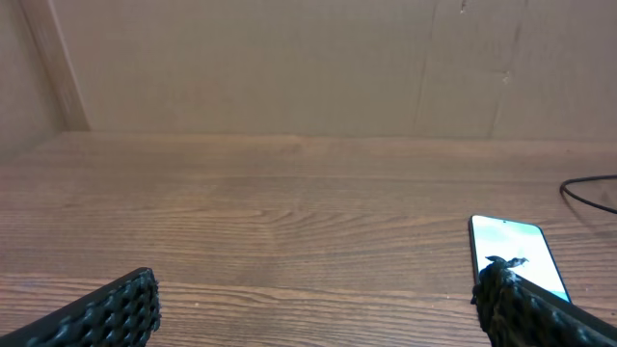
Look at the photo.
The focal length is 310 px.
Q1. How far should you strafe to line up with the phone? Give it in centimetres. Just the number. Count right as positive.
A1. +22.1

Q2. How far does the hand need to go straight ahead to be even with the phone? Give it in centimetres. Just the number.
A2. 20.7

